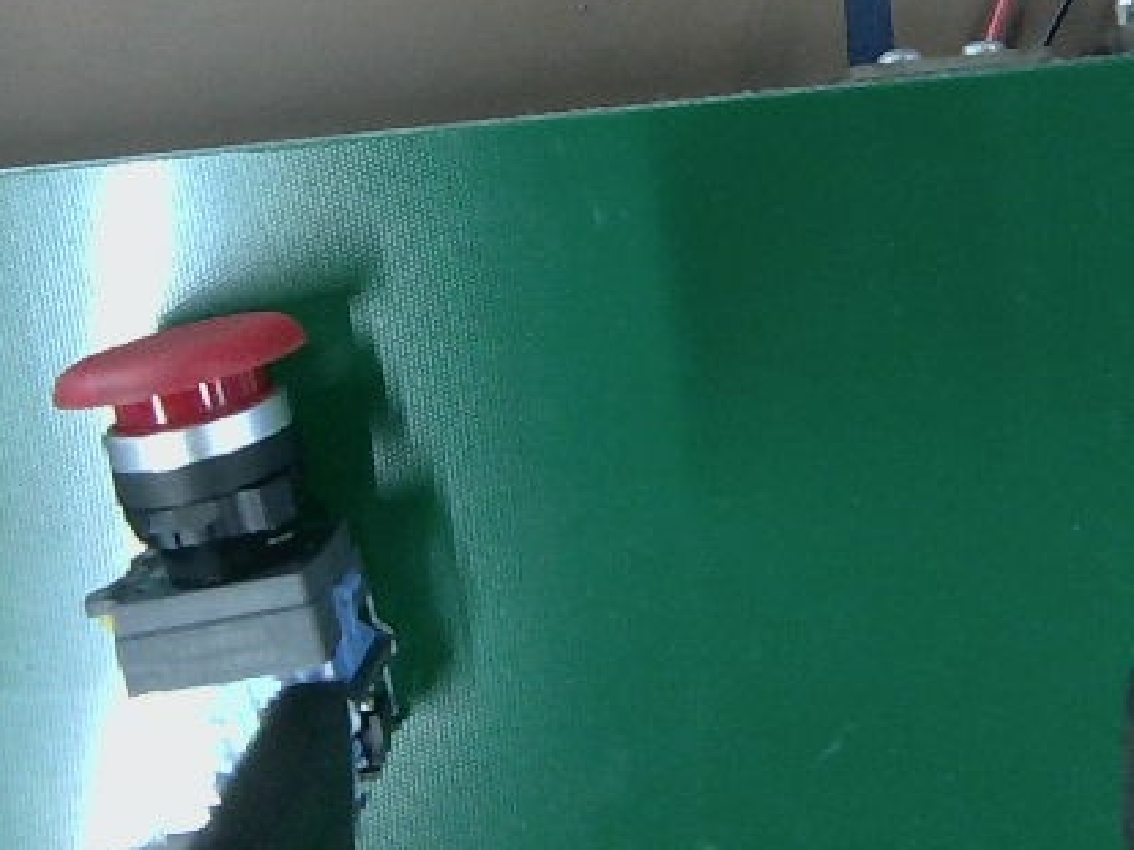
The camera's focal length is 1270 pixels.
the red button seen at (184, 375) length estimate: 39 mm
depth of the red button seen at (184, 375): 208 mm
